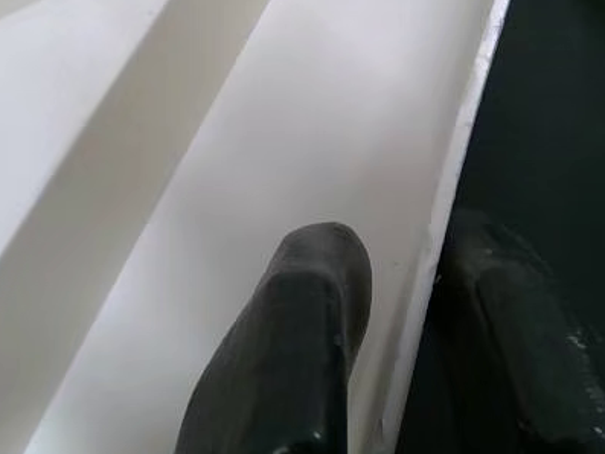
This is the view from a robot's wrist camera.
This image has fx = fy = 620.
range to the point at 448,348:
7.7 cm
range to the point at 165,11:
15.8 cm
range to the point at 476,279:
7.2 cm
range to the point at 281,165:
17.1 cm
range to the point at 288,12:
20.5 cm
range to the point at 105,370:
14.6 cm
